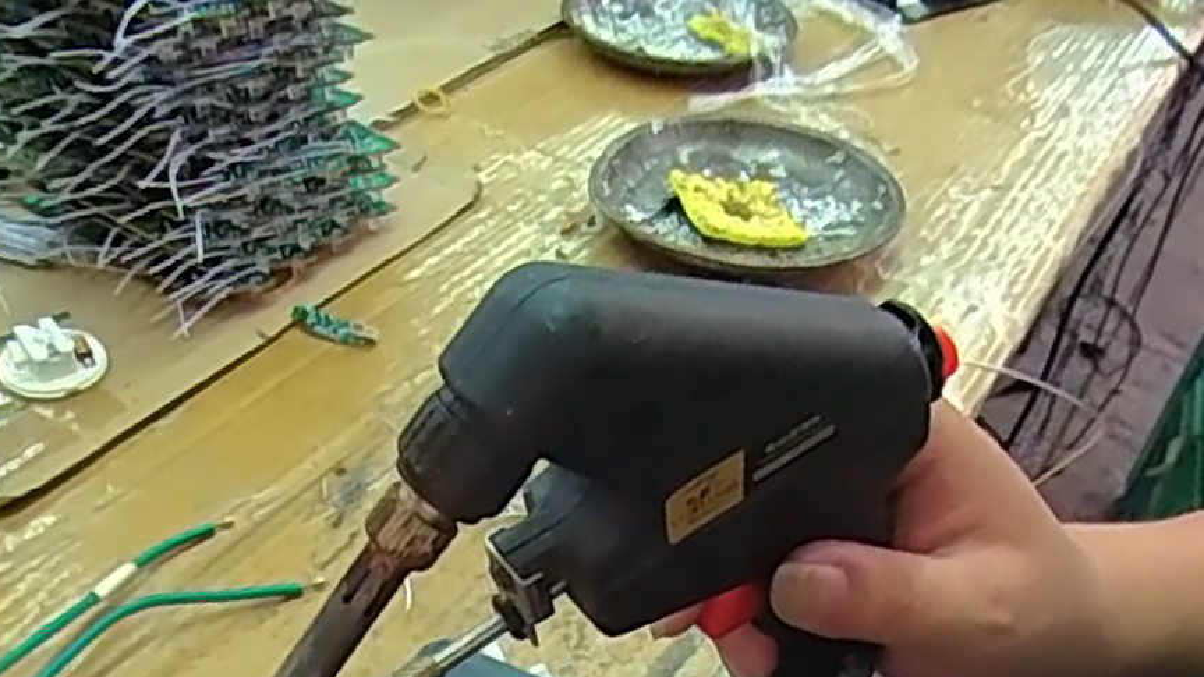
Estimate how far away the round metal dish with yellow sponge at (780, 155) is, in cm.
55.9
